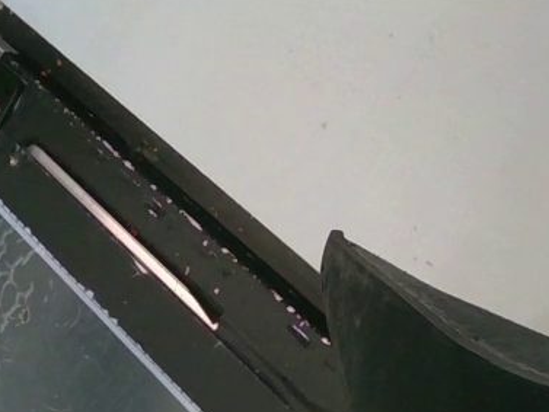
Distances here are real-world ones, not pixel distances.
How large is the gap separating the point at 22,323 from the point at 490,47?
45.6 cm

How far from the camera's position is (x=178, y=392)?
52.3 centimetres

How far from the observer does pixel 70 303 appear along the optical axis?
0.552 meters

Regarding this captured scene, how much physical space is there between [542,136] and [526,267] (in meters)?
0.083

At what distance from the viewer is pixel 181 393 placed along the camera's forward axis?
52.2 centimetres

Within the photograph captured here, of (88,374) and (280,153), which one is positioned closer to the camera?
(280,153)

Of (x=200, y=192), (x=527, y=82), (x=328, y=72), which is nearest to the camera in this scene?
(x=527, y=82)

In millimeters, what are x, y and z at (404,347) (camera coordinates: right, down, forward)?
(20, 23, 108)

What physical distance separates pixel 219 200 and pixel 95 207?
4.61 inches

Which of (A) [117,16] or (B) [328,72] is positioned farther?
(A) [117,16]

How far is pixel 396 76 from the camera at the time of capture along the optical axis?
0.450 m

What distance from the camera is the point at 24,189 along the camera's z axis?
55.9cm

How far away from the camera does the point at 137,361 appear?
0.533 metres

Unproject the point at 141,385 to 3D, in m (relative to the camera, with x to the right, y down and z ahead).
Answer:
(-0.114, 0.154, 0.534)

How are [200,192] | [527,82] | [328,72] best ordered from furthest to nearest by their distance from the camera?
[200,192] > [328,72] > [527,82]

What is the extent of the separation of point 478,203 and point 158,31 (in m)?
0.274

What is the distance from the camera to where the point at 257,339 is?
1.630 feet

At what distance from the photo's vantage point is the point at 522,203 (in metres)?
0.433

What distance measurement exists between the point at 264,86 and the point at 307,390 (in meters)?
0.230

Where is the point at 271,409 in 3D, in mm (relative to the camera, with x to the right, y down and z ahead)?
(-4, 155, 496)

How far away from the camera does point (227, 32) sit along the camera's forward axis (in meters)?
0.487

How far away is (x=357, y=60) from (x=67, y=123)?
257 mm
